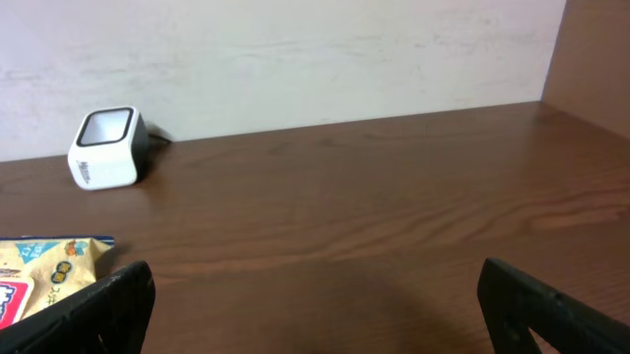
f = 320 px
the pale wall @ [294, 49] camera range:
52.8cm
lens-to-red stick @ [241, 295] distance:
not visible
